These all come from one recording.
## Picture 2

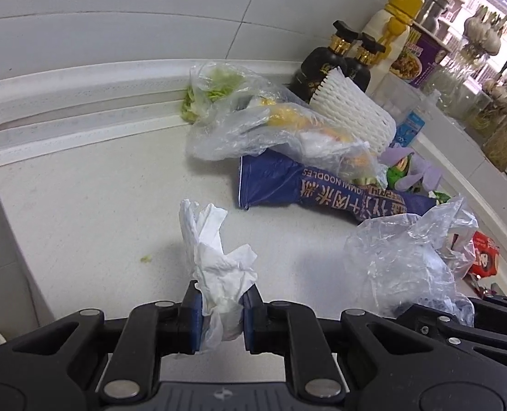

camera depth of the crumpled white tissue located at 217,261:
14.1 centimeters.
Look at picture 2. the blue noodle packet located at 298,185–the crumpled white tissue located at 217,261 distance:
17.9 centimeters.
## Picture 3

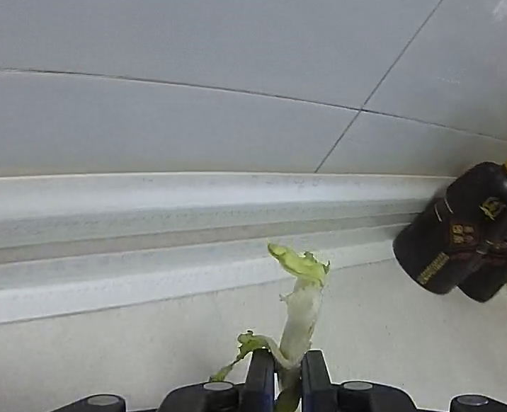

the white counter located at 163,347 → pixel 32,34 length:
15.8 centimeters.
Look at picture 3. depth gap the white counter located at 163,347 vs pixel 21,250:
3.4 centimeters.
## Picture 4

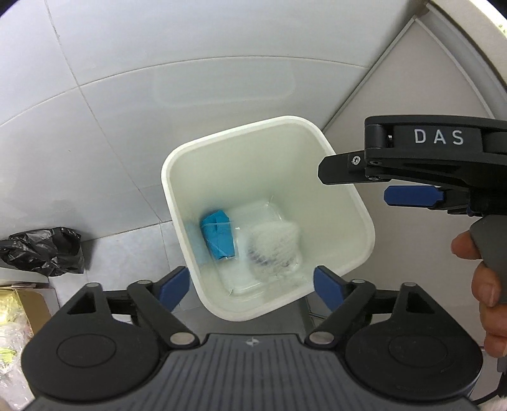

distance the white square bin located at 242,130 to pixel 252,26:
14.3 centimeters.
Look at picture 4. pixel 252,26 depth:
16.4 centimeters.
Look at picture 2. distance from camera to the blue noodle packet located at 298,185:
30.6 centimeters.
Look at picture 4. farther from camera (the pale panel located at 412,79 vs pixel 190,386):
The pale panel located at 412,79.
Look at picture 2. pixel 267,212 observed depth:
30.4 centimeters.
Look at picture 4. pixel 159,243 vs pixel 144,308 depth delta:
57.9 centimeters.
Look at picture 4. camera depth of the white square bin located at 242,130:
29.2 centimeters.
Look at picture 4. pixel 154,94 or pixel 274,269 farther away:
Pixel 274,269.
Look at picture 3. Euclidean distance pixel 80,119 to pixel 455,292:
33.8 centimeters.
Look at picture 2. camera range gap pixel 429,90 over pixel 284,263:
27.1 centimeters.
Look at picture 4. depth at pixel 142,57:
16.2 centimeters.
